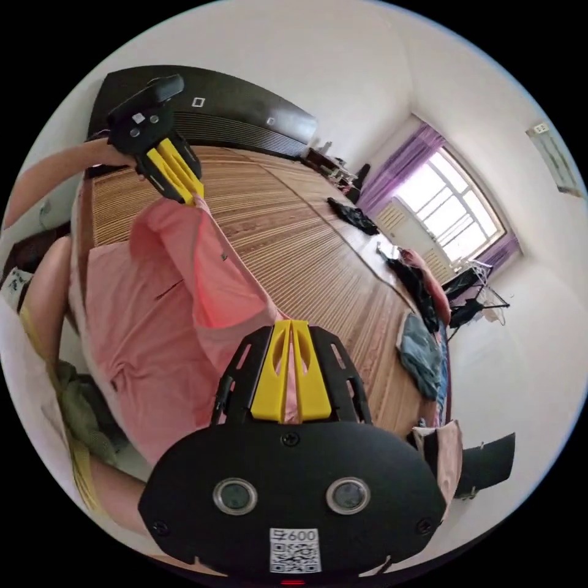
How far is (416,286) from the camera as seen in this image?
103.9 centimetres

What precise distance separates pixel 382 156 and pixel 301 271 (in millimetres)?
4643

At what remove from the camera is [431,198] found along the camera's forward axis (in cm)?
290.3

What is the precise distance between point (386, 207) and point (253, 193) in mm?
4154

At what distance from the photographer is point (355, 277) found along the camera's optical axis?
2.710 ft

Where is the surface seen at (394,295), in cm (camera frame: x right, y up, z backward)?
(59.3, 3.6, -91.8)

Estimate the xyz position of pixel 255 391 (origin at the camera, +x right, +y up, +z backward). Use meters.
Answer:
(-0.016, -0.038, -0.067)

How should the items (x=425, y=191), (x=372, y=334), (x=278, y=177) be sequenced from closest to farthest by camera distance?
(x=372, y=334)
(x=278, y=177)
(x=425, y=191)

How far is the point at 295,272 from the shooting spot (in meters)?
0.613

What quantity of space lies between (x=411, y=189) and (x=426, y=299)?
384.8cm

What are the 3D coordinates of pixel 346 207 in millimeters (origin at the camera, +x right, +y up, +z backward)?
(447, 788, -1284)

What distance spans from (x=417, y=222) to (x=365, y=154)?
205.1 centimetres

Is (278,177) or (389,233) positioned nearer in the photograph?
(278,177)

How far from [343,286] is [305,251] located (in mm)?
222

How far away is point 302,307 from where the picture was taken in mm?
544

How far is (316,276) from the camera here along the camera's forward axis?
0.661m

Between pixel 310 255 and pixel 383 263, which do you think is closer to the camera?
pixel 310 255

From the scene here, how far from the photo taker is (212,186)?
0.646 meters

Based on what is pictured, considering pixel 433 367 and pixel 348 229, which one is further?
pixel 348 229

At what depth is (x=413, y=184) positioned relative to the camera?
2.981 metres

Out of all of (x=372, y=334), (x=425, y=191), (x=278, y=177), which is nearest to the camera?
(x=372, y=334)

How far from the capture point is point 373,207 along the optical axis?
144.96 inches

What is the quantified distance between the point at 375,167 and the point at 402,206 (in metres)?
1.182
